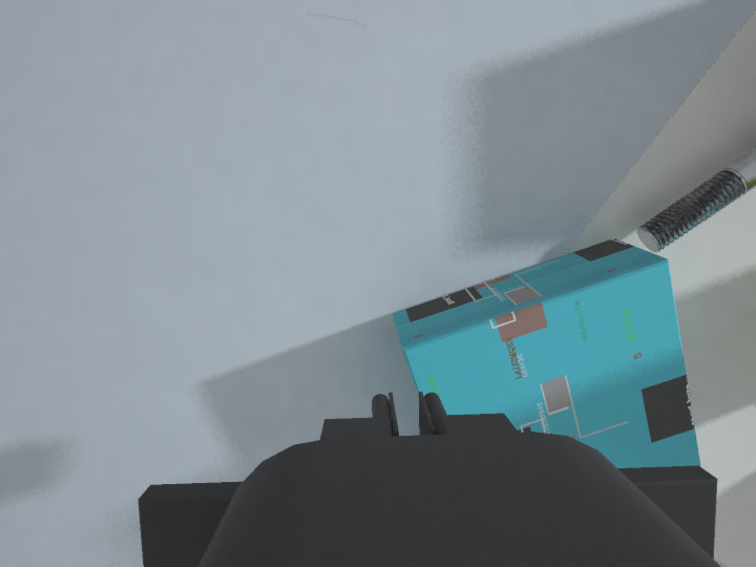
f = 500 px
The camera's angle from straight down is 17°.
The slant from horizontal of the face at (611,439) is 0°.
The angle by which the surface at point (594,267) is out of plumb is 0°.
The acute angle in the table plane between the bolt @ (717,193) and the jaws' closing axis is 35°.
